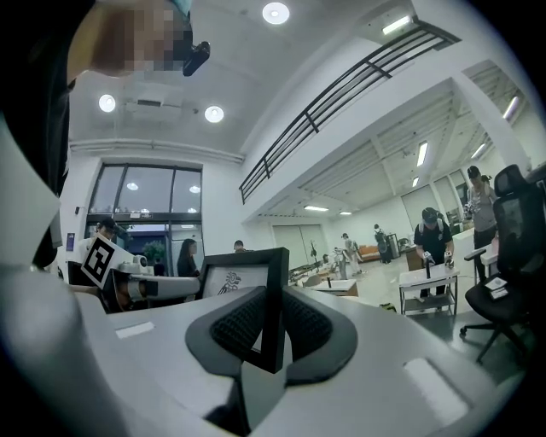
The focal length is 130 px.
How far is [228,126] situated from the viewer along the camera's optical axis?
340.5 cm

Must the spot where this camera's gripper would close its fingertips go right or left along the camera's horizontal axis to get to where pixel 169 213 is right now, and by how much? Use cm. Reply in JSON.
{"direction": "left", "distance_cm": 282.8}

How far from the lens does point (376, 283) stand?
2.708m

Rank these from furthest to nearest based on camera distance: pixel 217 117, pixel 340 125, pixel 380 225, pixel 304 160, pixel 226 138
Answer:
1. pixel 380 225
2. pixel 226 138
3. pixel 217 117
4. pixel 304 160
5. pixel 340 125

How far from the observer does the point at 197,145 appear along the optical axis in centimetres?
362.1

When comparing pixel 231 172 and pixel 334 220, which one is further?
pixel 334 220

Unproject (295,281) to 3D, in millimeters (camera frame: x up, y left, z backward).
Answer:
(-2096, -766, -4160)

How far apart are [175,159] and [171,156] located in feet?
0.488

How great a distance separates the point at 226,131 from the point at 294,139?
2588 millimetres

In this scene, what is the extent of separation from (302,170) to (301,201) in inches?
77.44

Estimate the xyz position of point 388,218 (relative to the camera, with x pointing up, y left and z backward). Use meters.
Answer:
(0.060, -4.999, -4.498)

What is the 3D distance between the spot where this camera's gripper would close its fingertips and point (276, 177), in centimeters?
266.8

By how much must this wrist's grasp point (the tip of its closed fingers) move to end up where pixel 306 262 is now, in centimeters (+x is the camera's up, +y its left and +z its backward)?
(-182.1, -148.8, -537.1)

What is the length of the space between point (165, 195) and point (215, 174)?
1686mm

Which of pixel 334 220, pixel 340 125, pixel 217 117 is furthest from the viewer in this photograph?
pixel 334 220

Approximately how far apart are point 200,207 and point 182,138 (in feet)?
7.844

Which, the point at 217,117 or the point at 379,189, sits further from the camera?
the point at 379,189

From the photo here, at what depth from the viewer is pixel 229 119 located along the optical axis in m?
3.191

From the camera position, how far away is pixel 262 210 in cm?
332.7

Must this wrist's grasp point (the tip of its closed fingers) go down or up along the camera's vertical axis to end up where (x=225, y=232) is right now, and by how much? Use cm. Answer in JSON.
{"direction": "down", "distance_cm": 31.3}

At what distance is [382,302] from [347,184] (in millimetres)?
3015

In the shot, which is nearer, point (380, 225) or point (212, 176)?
point (212, 176)

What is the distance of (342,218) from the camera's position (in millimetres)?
6059

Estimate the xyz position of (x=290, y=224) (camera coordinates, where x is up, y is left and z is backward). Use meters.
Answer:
(-0.160, -0.724, -5.395)

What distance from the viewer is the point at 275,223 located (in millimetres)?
4928

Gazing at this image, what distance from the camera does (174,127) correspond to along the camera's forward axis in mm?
2801

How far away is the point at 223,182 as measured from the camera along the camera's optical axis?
409.1 cm
